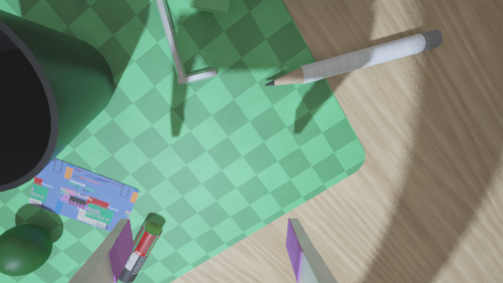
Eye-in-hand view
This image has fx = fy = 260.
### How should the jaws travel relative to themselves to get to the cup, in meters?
0.133 m to the left, then 0.071 m up, then 0.054 m forward.

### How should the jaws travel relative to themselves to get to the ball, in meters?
0.156 m to the left, then 0.050 m down, then 0.044 m forward.

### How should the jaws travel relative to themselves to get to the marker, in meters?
0.108 m to the right, then 0.094 m up, then 0.073 m forward.

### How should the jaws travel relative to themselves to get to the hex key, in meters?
0.026 m to the left, then 0.099 m up, then 0.076 m forward.

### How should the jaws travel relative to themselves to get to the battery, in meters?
0.068 m to the left, then 0.069 m down, then 0.064 m forward.

